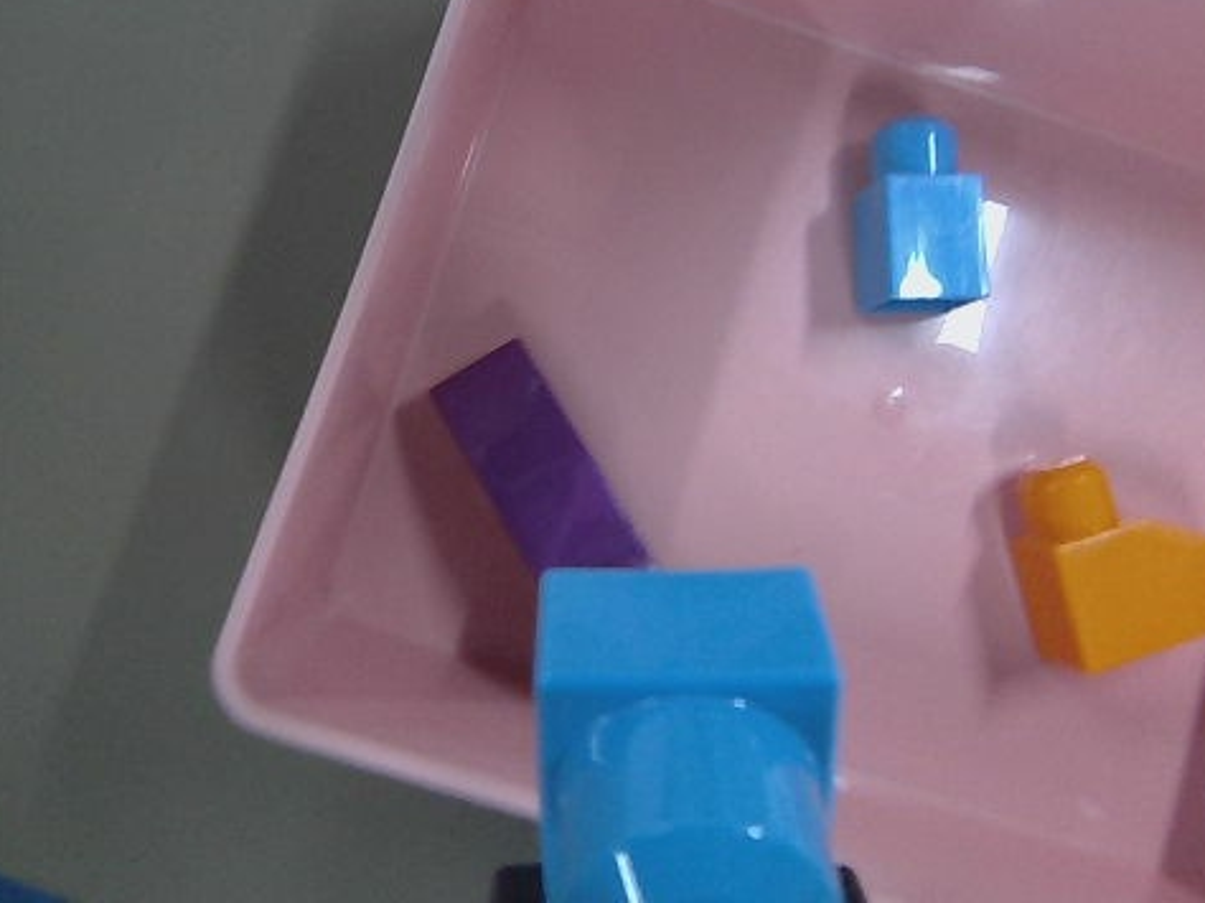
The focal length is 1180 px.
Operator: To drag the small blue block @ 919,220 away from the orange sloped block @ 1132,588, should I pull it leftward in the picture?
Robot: yes
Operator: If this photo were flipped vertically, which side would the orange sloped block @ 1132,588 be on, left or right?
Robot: right
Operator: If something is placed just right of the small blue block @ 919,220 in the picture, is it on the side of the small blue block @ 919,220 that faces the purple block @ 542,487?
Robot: no
